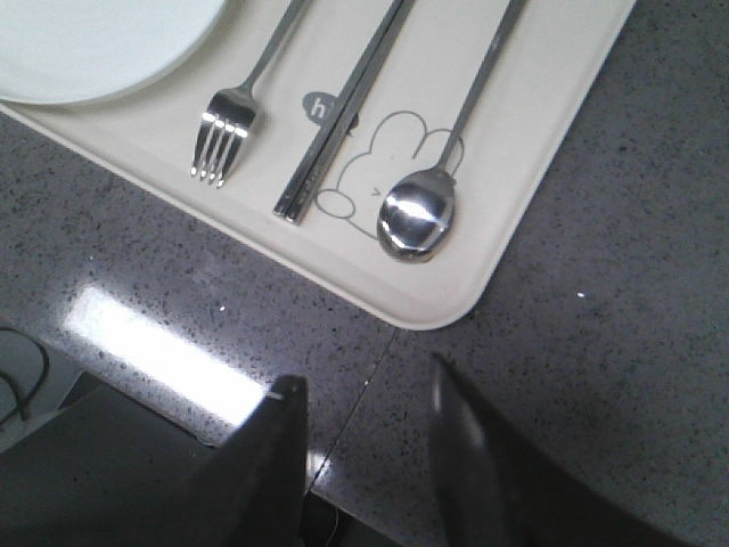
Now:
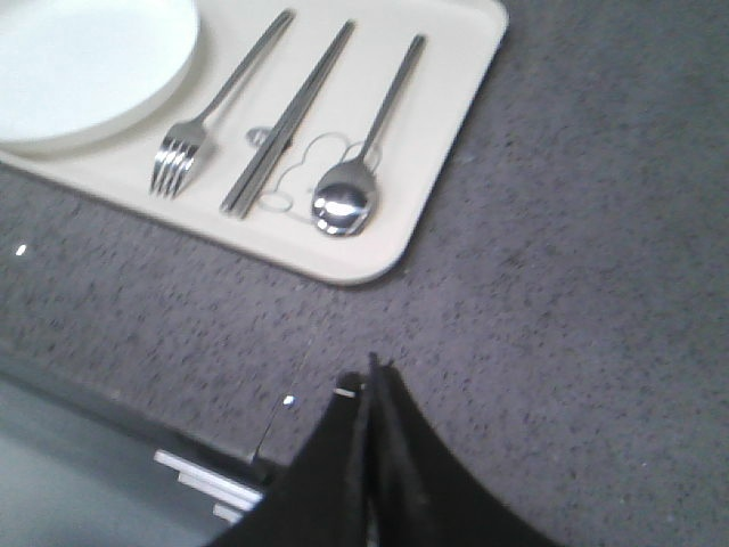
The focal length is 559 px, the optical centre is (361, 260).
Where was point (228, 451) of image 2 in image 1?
hidden
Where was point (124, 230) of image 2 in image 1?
[167, 219]
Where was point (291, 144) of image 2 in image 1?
[356, 122]
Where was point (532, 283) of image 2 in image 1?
[612, 343]
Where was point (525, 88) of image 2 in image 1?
[657, 64]
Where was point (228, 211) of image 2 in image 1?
[282, 215]
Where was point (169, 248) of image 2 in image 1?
[217, 250]
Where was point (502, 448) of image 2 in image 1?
hidden
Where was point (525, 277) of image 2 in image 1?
[606, 335]
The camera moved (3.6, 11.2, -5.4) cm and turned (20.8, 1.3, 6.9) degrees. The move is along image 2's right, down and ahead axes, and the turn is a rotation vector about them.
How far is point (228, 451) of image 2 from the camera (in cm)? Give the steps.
In image 1: hidden, so can't triangulate
Depth ≈ 26.1 cm
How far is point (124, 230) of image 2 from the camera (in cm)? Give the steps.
In image 1: (167, 219)
Lens distortion: small
With the camera's turn undone = (167, 219) rotated by (-20.8, -1.3, -6.9) degrees = (152, 453)
Shift in y = 453 − 230 = 223 px
Pixels from centre = 453 − 260 = 193 px
Depth = (focal length × move down − pixels from centre × move ahead) / shift = (559 × 11.2 − 193 × (-5.4)) / 223 = (6260.8 − (-1042.2)) / 223 = 7303 / 223 = 32.7 cm
